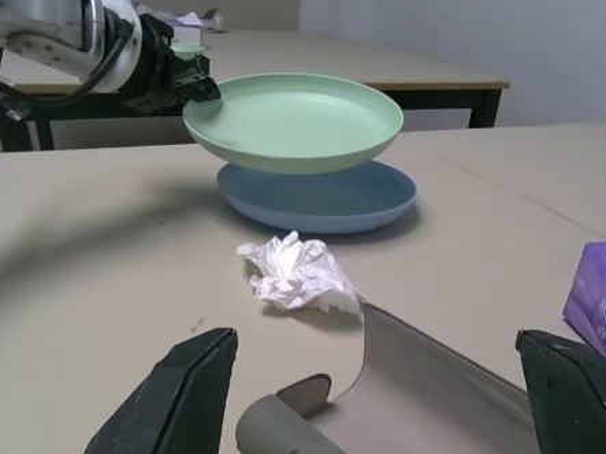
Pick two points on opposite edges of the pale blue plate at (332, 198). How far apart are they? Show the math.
Actual size ≈ 18.0 cm
Opposite edges: (225, 200), (415, 197)
Size in pixels = √((415 - 225)² + (200 - 197)²) = 190 px
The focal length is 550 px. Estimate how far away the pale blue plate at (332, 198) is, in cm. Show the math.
Depth = focal length × actual size / size in pixels = 550 × 18.0 / 190 = 52.1 cm
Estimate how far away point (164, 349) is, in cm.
32.3
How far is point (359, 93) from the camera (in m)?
0.558
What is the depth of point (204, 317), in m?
0.358
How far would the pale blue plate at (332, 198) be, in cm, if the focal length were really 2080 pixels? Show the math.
Depth = focal length × actual size / size in pixels = 2080 × 18.0 / 190 = 197.1 cm
